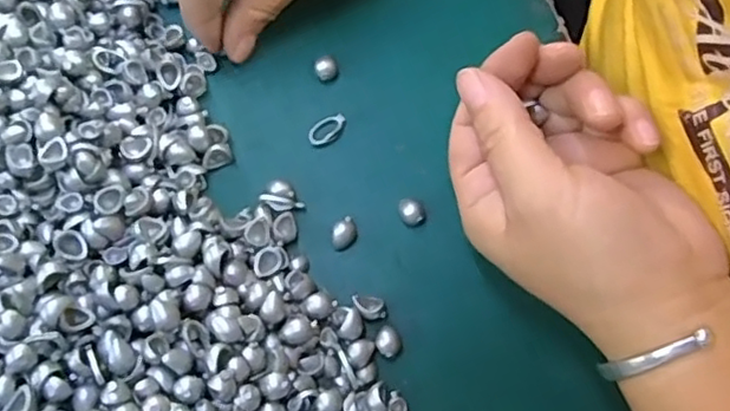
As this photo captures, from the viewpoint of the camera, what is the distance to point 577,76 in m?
0.24

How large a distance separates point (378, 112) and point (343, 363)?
0.351 feet

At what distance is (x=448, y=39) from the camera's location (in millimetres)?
306

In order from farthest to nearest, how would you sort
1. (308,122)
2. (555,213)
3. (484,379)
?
(308,122)
(484,379)
(555,213)

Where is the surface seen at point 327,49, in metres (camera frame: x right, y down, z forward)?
(-0.017, -0.070, 0.306)

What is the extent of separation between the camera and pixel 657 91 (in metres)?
0.26

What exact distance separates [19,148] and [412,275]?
159mm

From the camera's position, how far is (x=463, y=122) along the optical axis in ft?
0.84

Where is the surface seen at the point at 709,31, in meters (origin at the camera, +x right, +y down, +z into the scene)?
(0.116, -0.059, 0.229)

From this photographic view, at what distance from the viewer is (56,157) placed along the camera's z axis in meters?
0.26

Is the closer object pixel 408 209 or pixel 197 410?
pixel 197 410

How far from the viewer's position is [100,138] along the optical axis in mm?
275

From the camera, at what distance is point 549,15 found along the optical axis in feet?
1.00

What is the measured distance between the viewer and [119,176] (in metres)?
0.28

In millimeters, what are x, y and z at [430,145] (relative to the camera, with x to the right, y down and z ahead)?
(28, -25, 291)

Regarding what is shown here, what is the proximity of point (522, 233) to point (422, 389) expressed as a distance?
0.260ft

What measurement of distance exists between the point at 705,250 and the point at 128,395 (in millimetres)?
202

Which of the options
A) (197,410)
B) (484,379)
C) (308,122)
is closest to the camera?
(197,410)

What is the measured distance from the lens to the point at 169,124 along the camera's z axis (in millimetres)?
295

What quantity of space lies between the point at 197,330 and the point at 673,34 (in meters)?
0.20

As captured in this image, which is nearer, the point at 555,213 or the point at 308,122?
the point at 555,213

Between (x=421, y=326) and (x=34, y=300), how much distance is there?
14.4cm
